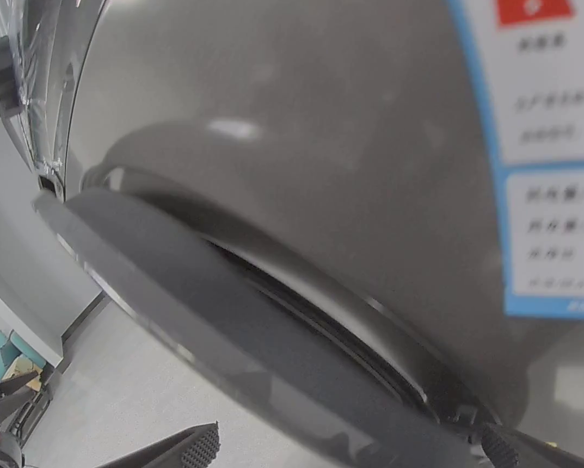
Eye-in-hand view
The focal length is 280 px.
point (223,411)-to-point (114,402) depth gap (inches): 16.0
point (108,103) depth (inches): 3.6
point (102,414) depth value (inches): 48.4
